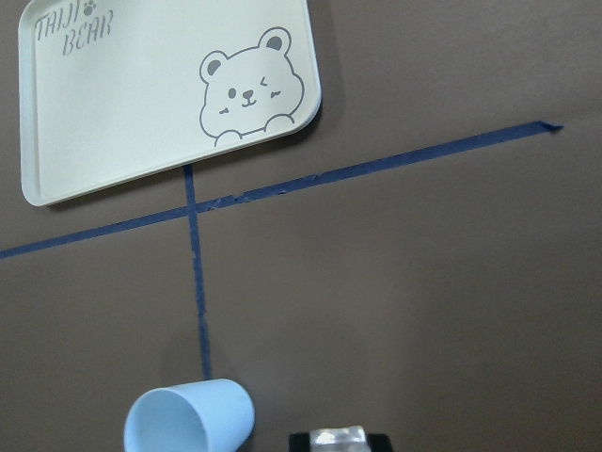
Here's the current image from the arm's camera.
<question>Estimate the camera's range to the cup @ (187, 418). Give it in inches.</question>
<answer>14.7 in</answer>
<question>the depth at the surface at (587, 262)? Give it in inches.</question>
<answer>11.5 in</answer>
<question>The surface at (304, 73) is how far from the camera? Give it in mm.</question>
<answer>389 mm</answer>
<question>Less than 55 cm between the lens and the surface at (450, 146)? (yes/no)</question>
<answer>Yes</answer>
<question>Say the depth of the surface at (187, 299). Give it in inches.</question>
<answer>16.3 in</answer>
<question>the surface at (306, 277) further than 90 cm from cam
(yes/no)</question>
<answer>No</answer>
